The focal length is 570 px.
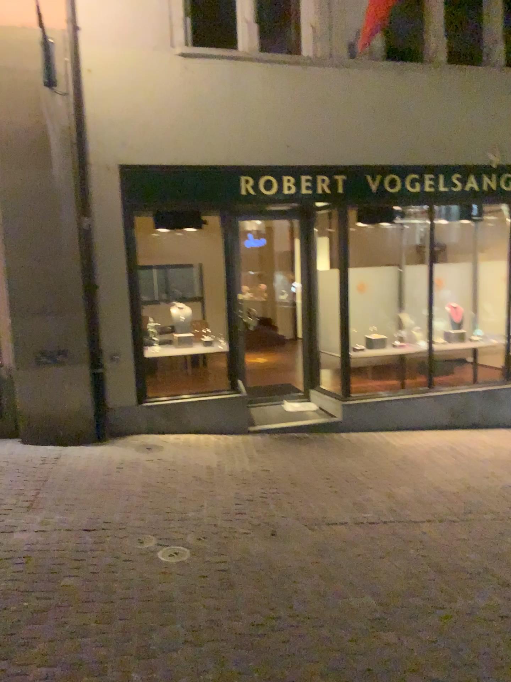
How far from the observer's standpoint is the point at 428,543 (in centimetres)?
373

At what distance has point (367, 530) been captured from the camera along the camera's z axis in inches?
153

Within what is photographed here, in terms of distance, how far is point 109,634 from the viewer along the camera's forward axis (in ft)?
8.52

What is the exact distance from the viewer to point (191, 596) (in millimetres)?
2959

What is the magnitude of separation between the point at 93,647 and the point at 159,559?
87 cm

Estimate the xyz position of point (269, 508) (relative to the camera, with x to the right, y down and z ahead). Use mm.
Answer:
(107, 1303, 4207)

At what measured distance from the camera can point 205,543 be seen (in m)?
3.60

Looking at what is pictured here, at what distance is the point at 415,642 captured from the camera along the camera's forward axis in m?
2.67

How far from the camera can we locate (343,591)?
3.09 meters

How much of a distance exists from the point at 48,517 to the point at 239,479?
5.21 ft

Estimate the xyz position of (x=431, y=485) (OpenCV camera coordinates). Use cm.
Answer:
(151, 129, 482)

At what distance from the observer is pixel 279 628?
2.72m

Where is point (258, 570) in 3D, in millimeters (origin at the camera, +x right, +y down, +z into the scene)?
(22, 1372, 3283)

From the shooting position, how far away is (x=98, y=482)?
4.53 metres
